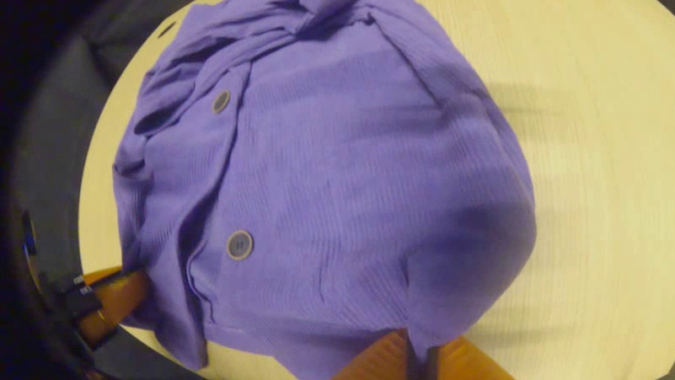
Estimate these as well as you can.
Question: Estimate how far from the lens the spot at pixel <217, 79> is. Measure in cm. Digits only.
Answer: 20.2

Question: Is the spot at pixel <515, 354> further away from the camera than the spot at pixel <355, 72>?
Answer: no

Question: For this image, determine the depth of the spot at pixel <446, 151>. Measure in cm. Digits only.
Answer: 12.7

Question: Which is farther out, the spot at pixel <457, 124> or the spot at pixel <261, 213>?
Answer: spot at pixel <261, 213>

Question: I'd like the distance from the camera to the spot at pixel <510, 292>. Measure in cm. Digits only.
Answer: 11.3

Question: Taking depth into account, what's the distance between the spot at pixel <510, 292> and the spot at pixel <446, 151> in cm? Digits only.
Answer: 9.5

